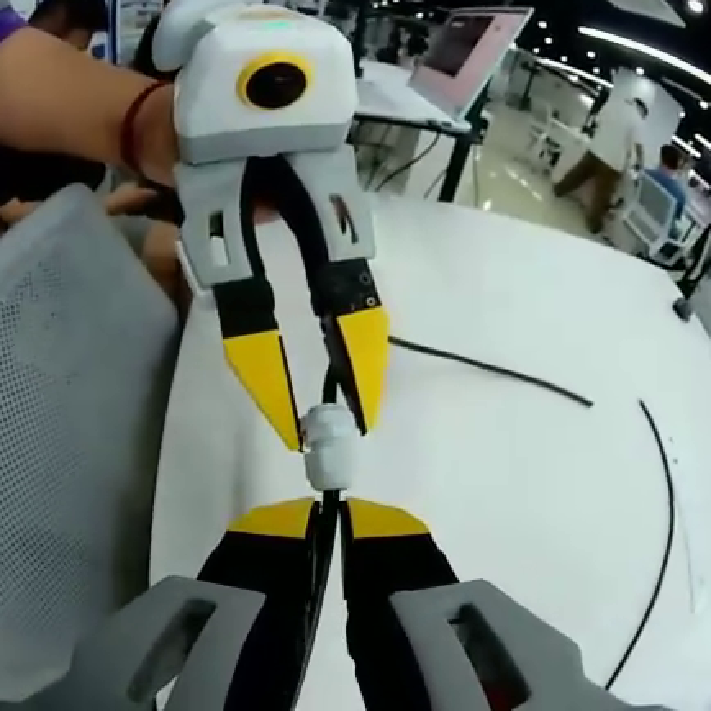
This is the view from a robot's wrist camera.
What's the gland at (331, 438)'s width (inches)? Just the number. 0.7
